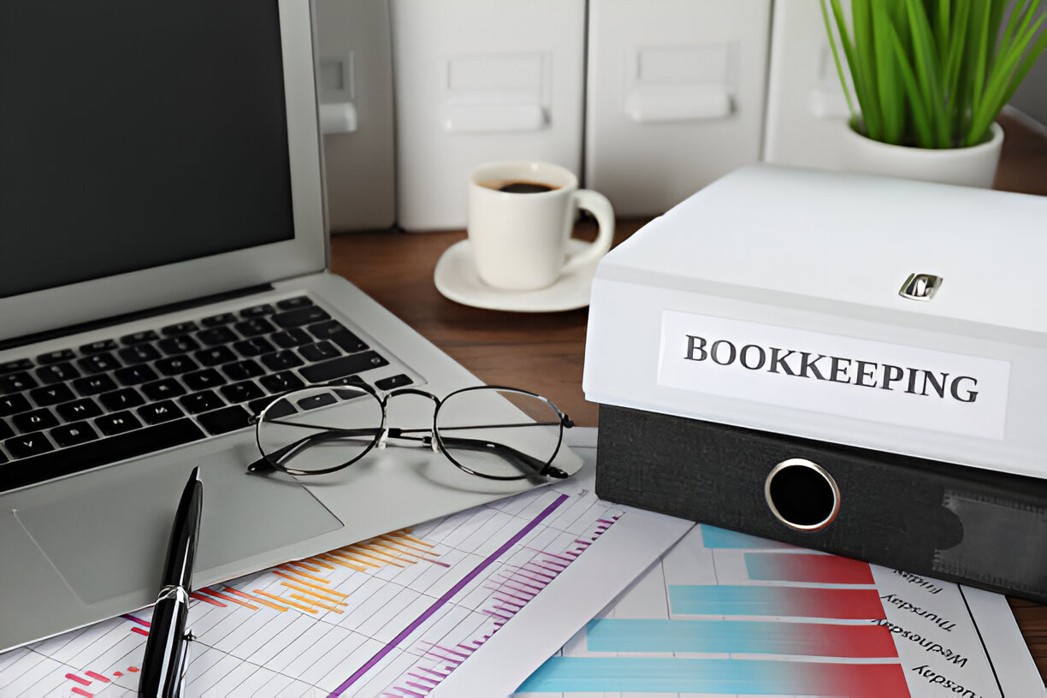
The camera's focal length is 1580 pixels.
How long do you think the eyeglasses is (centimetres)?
about 14.8 cm
